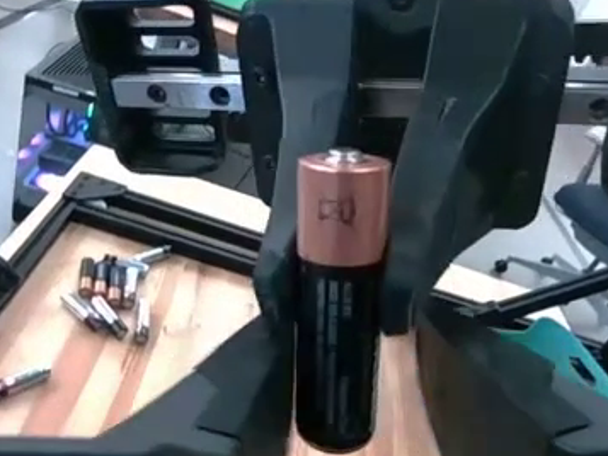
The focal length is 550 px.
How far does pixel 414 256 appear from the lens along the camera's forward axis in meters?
0.091

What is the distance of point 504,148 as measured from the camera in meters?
0.133

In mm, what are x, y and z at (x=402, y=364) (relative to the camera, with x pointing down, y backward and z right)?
(161, -644, 116)

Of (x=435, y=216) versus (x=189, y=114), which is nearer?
(x=435, y=216)

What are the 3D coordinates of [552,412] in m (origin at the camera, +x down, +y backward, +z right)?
(0.021, -0.063, 0.029)

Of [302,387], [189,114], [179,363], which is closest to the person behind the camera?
[302,387]

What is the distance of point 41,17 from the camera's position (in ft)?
11.051

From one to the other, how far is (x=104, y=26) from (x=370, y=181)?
0.119m

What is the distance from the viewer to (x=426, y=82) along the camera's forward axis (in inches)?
4.64

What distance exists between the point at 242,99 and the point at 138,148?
4.6 cm

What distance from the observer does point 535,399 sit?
2.60 inches

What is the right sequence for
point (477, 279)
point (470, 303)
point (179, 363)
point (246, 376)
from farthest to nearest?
1. point (477, 279)
2. point (470, 303)
3. point (179, 363)
4. point (246, 376)

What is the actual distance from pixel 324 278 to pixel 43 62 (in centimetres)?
187.2

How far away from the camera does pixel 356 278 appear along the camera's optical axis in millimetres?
85

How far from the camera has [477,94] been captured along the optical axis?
0.376 ft

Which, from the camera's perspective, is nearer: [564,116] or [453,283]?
[564,116]

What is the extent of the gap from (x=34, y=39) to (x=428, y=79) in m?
3.484

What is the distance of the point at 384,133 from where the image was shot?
6.02 inches

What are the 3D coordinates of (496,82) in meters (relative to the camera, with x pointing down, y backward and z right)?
(-0.031, -0.115, 0.040)

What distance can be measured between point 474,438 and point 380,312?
2.4 cm

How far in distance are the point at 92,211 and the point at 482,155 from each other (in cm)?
59.6

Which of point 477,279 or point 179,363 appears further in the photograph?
point 477,279

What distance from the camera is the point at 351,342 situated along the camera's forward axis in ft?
0.290
